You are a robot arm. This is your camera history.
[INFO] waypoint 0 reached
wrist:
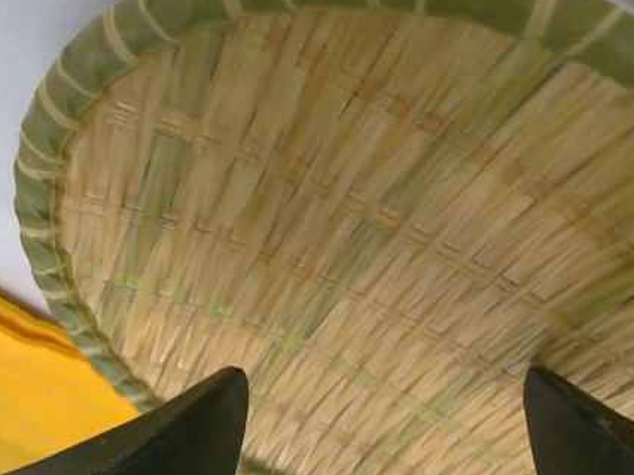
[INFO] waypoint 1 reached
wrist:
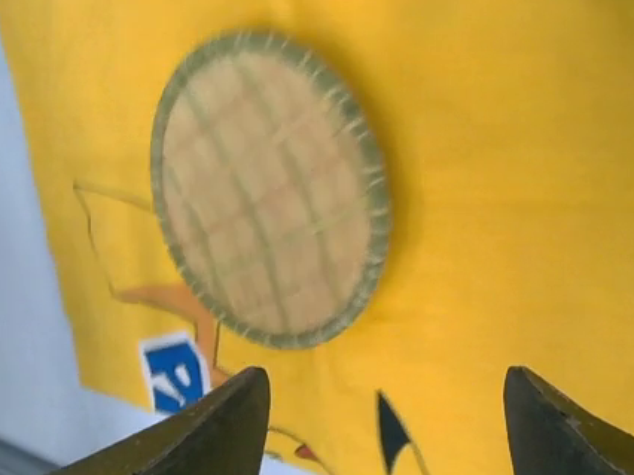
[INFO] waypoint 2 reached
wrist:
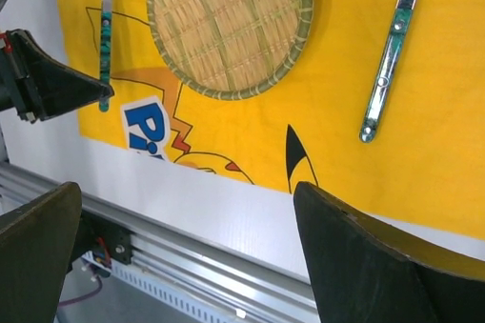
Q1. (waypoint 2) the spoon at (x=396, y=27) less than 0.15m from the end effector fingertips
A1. no

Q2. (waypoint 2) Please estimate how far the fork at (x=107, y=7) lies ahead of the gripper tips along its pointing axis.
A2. about 0.328m

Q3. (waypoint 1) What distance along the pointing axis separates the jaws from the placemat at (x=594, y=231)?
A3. about 0.105m

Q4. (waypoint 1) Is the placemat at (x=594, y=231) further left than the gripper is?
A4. no

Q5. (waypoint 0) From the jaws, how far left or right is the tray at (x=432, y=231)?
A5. right by 0.010m

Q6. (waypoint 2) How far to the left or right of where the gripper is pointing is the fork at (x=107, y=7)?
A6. left by 0.103m

